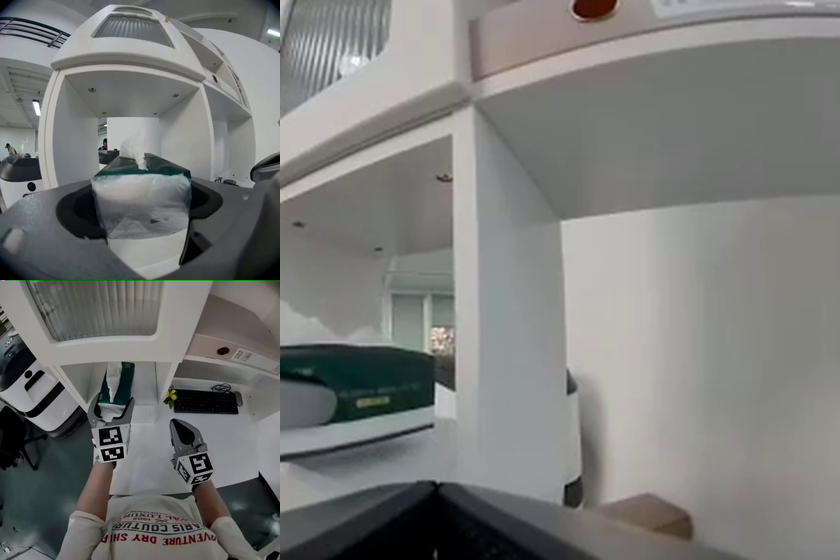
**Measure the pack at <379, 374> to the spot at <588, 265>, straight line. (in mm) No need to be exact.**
1105

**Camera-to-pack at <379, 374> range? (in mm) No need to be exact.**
218

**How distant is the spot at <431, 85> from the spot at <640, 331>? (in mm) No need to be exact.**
980

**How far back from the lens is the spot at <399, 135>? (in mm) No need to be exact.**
208

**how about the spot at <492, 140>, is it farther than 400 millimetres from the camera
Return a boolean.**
False

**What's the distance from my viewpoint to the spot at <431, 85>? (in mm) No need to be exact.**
187

